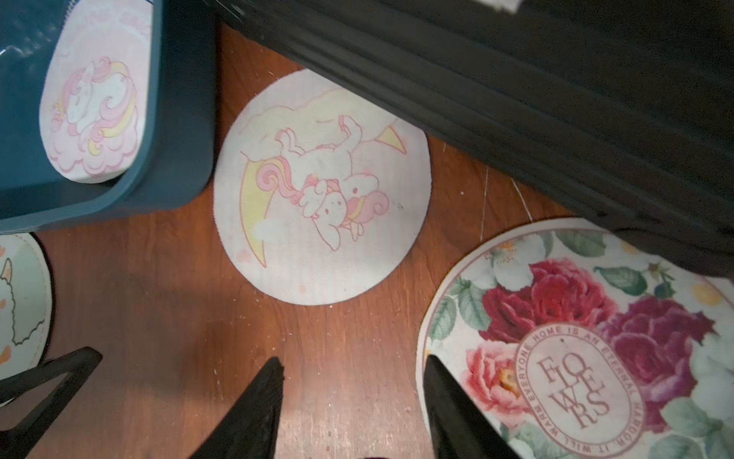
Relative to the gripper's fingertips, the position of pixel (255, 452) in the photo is lower.
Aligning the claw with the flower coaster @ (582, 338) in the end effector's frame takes 5.3 inches right and 1.4 inches down.
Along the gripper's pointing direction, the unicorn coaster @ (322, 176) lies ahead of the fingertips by 5.3 inches.
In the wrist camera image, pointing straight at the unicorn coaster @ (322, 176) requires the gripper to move up.
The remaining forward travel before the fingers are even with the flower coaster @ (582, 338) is 1.9 inches.
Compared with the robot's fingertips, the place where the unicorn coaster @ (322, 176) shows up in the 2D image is higher.
